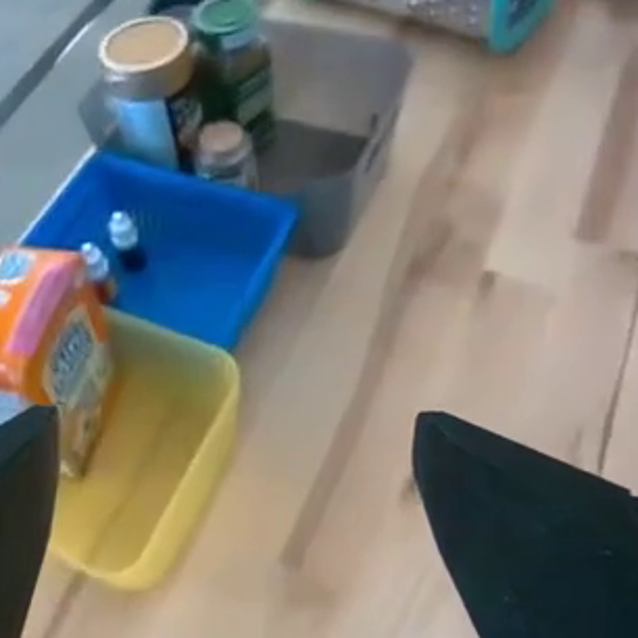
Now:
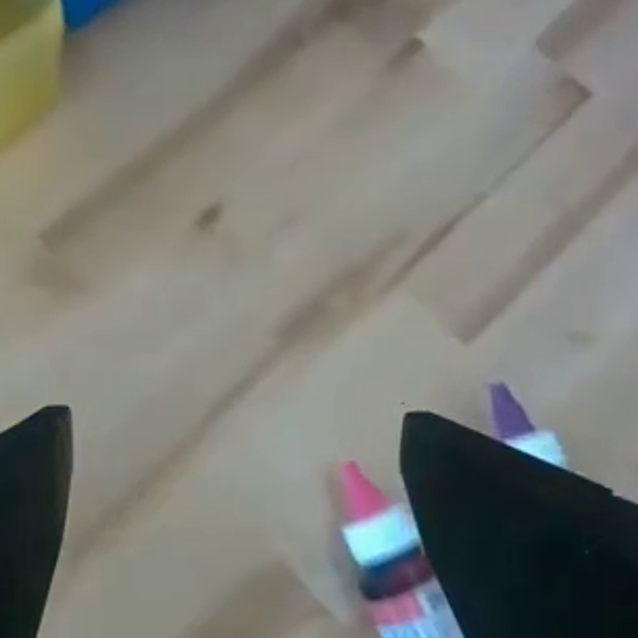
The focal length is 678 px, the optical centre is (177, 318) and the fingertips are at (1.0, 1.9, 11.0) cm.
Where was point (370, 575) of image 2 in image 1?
out of view
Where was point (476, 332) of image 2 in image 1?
out of view
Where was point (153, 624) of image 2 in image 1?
out of view
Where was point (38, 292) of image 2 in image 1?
[300, 615]
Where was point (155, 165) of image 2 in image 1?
[342, 462]
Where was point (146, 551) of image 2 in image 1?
out of view
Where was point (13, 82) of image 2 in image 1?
[217, 446]
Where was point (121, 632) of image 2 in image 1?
out of view
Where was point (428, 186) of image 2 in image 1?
[572, 382]
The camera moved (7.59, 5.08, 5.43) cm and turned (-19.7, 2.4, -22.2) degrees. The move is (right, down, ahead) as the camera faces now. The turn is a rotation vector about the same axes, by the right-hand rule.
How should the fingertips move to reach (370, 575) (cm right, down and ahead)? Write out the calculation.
Same point in image 1: out of view, so can't triangulate
Depth: about 26.0 cm
Right of the camera = (x - centre x) * depth / focal length = (370 - 177) * 26.0 / 678 = 7.4 cm
Down from the camera = (y - centre y) * depth / focal length = (575 - 318) * 26.0 / 678 = 9.9 cm
From the fingertips = (right, down, depth) - fingertips = (7.4, 9.9, 26.0) - (1.0, 1.9, 11.0) = (6.4, 8.0, 15.0) cm
If I closed now, would that point be between the fingertips? no
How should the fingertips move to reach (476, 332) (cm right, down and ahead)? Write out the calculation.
Same point in image 1: out of view, so can't triangulate
Depth: about 31.4 cm
Right of the camera: about 14.0 cm
Down from the camera: about 0.6 cm
From the fingertips = (right, down, depth) - fingertips = (14.0, 0.6, 31.4) - (1.0, 1.9, 11.0) = (13.0, -1.3, 20.4) cm
If I closed now, would that point be between the fingertips? no
